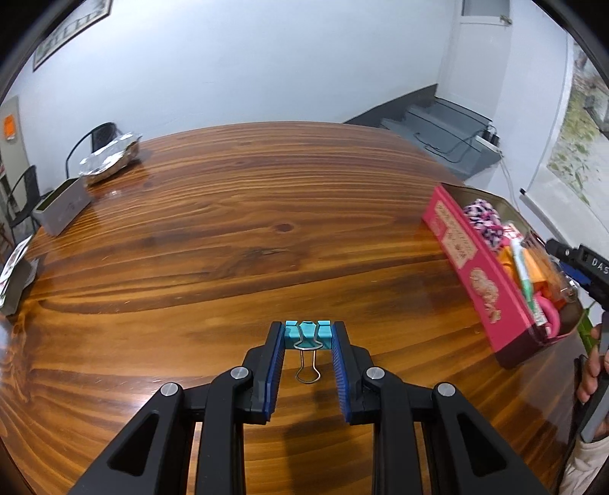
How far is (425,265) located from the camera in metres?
0.237

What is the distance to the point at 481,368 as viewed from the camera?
0.514ft

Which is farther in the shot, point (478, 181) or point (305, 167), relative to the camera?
point (478, 181)

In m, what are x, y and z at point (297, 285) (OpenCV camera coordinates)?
(-0.009, 0.015, 0.207)

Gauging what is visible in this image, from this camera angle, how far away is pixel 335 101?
145.2 cm

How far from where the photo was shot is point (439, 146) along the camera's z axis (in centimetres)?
124.9

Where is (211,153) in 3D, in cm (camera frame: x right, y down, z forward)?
(-19.5, -23.1, 40.4)

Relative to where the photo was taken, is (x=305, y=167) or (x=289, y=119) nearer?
(x=305, y=167)

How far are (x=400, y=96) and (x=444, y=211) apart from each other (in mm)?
1870

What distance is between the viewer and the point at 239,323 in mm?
176

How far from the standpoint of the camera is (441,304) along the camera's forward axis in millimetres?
203

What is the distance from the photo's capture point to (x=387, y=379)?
0.231 feet

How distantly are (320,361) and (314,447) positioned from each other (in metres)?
0.064

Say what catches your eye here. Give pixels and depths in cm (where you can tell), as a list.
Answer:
- foil-covered dish (110,158)
- pink tin container (470,267): 21.0 cm
- teal binder clip (306,335): 11.3 cm
- grey box (61,209)

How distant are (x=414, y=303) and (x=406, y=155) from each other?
1.454 feet

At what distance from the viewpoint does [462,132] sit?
3.646ft

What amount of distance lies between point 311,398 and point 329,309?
0.075 m

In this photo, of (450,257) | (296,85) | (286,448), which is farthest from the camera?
(296,85)
